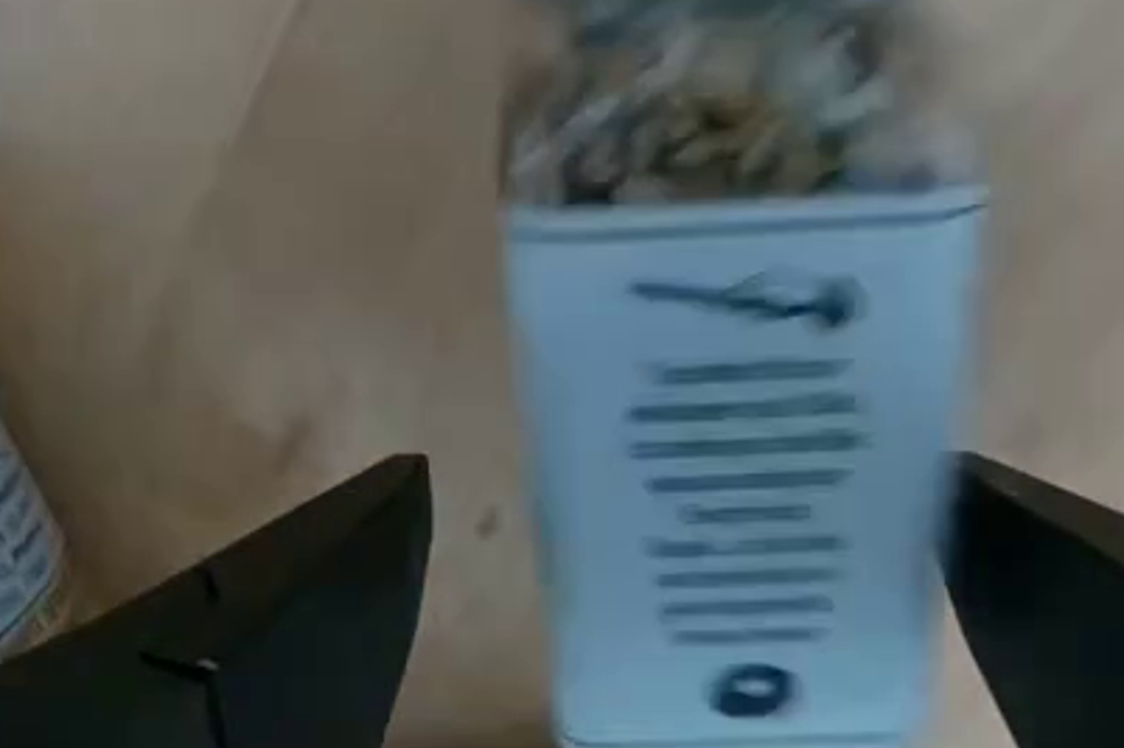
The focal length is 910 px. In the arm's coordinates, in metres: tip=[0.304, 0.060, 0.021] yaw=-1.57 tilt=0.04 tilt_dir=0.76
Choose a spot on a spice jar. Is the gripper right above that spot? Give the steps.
Spice jar: pixel (769, 469)
Spot straight below the gripper: (676, 487)
Offset right in the picture ≈ 0.007 m
Offset up in the picture ≈ 0.014 m
Picture right, in the arm's axes = (cos(yaw), sin(yaw)) = (cos(-1.57), sin(-1.57)) = (0.001, -1.000)
Picture up, in the arm's axes = (-sin(yaw), cos(yaw)) = (1.000, 0.001)
Move = offset right × picture right + offset up × picture up = 0.007 × (0.001, -1.000) + 0.014 × (1.000, 0.001) = (0.014, -0.007) m
New position = tip + move = (0.304, 0.060) + (0.014, -0.007) = (0.318, 0.053) m
Length of the move = √(0.014² + (-0.007)²) = 0.016 m
Lined up (within 0.02 m)? 0.016 < 0.02, so yes
